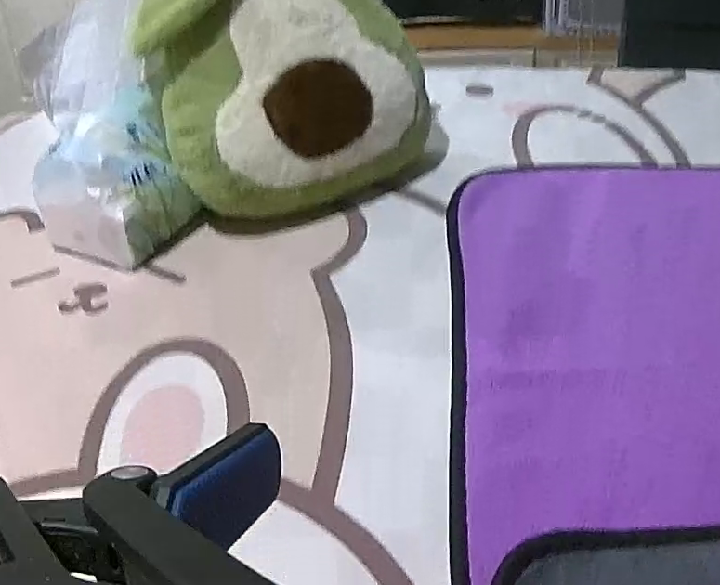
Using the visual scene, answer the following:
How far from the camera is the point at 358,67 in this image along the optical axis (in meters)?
0.422

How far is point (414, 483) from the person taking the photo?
0.945 ft

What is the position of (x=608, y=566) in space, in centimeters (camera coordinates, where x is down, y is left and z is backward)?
(10.1, -8.6, -22.6)

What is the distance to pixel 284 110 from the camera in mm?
407

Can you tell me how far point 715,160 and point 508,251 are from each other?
0.652 feet

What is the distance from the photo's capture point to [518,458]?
0.283 meters

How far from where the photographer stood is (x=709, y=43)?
111.3 centimetres

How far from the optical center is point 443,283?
15.19 inches

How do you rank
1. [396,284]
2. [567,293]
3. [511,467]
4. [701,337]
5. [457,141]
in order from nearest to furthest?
[511,467] < [701,337] < [567,293] < [396,284] < [457,141]

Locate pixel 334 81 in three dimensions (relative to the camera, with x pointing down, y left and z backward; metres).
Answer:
(-0.129, 0.018, -0.416)

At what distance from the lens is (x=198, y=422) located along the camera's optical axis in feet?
1.079

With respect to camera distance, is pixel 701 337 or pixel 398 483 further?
pixel 701 337

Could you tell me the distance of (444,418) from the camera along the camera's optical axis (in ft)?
1.028

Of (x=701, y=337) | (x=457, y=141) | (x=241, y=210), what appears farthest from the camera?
(x=457, y=141)

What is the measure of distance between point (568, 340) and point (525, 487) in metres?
0.091

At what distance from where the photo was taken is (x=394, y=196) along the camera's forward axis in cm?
45.9

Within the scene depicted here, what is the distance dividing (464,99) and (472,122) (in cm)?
4.1

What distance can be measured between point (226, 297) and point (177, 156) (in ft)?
0.307

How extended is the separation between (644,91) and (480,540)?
0.446m

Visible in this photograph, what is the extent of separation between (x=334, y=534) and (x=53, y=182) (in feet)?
0.928

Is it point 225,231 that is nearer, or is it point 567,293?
point 567,293

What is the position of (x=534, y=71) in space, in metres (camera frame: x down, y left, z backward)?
(-0.200, -0.153, -0.589)

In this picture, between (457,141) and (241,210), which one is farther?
(457,141)
